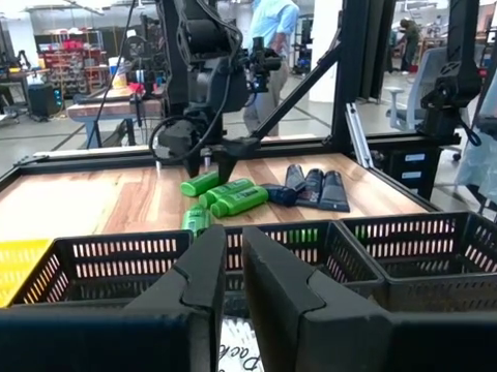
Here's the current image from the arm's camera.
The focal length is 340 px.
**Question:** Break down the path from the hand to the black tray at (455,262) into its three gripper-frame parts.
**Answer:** Right 309mm, then down 179mm, then forward 271mm

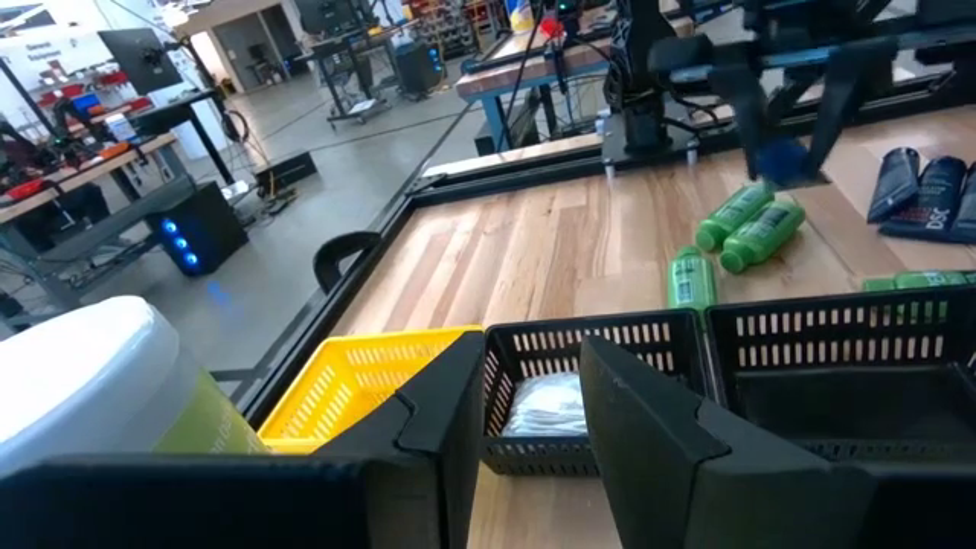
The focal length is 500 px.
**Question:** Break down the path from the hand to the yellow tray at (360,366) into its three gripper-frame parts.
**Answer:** Left 124mm, then down 162mm, then forward 279mm

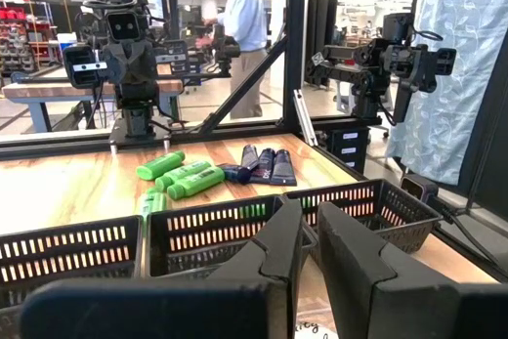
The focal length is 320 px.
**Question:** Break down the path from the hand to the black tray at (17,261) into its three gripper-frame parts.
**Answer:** Left 312mm, then down 168mm, then forward 199mm

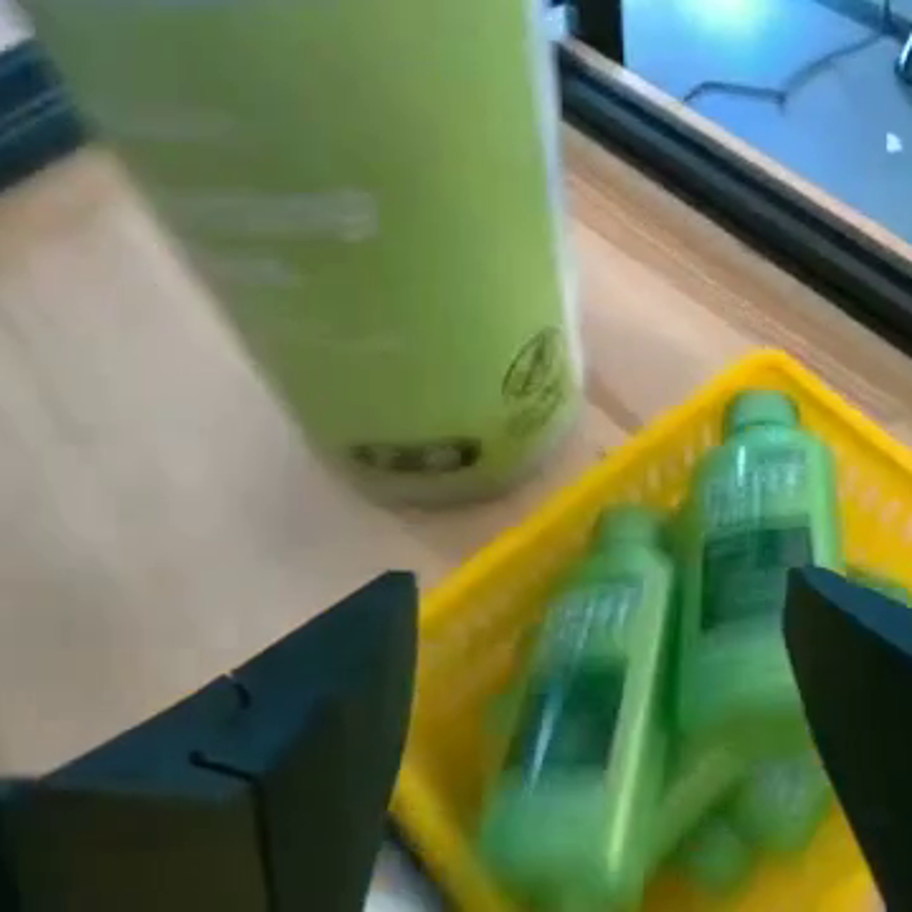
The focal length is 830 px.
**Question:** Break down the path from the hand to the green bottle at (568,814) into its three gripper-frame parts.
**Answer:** Left 4mm, then down 71mm, then forward 35mm

